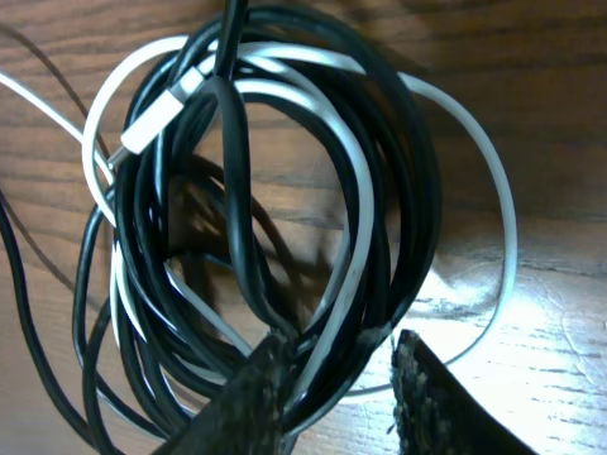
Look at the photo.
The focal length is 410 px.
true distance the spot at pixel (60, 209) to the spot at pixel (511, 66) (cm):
17.6
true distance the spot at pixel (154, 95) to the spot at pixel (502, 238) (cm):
10.0
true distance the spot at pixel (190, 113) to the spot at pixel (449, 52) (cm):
6.8
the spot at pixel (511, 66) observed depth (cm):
9.0
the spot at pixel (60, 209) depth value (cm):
17.8
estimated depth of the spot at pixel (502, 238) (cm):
10.2
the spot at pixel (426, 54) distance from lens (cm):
9.7
